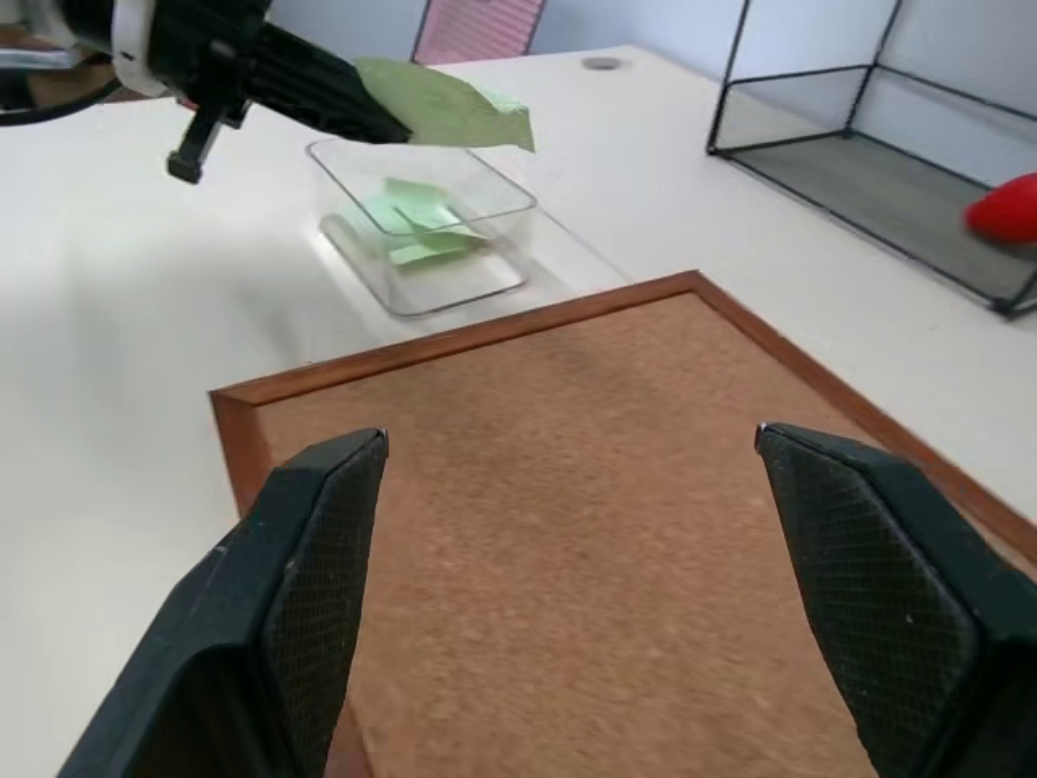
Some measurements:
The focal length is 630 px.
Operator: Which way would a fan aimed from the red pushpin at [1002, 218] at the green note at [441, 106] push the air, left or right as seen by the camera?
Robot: Left
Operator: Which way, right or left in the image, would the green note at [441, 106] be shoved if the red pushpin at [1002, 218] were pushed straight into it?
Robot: Left
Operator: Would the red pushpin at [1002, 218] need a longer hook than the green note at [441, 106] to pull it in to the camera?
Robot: Yes
